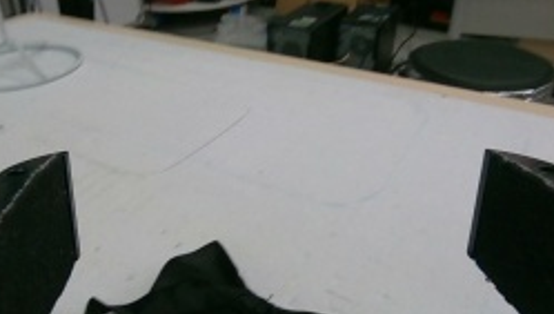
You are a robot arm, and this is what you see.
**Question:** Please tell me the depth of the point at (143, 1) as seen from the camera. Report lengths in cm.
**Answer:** 307.5 cm

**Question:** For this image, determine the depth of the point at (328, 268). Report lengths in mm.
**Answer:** 249 mm

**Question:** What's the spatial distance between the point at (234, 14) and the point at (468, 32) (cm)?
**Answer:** 167.1 cm

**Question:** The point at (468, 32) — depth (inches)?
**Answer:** 70.5 in

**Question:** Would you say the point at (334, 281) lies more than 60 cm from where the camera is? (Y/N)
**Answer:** N

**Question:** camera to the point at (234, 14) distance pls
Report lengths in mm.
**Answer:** 3086 mm

